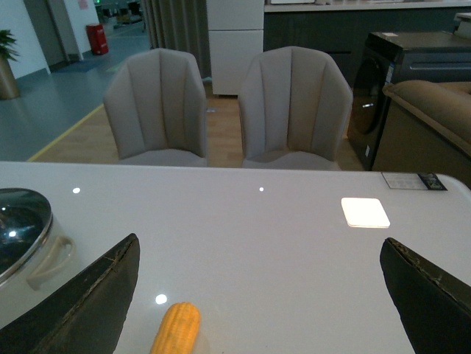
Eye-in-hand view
### Estimate the position of the corn with respect to the gripper's fingertips: three numbers x, y, z in cm, camera axes x right, y down, z forward.
(-8.1, 17.1, 26.7)

